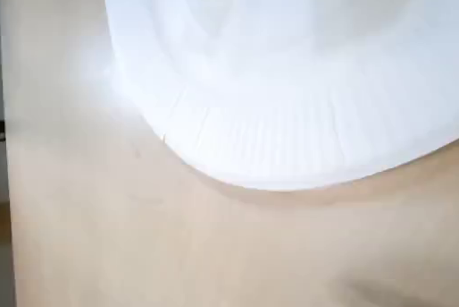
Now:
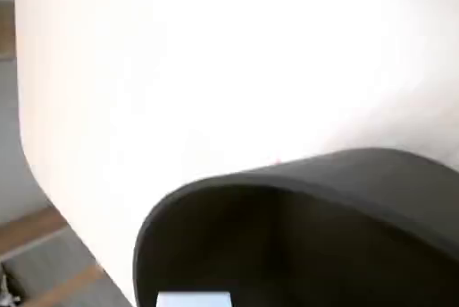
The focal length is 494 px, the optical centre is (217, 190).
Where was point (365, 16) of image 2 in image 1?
[112, 300]
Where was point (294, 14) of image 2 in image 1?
[85, 299]
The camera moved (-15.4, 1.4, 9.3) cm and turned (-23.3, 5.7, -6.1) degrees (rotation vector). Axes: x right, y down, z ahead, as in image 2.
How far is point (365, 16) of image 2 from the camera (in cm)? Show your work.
Match in image 1: (112, 300)
Lens distortion: too large to triangulate
Depth by eye ≈ 18.6 cm
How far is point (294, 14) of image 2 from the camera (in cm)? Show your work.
Match in image 1: (85, 299)
Lens distortion: too large to triangulate
Depth by eye ≈ 20.9 cm
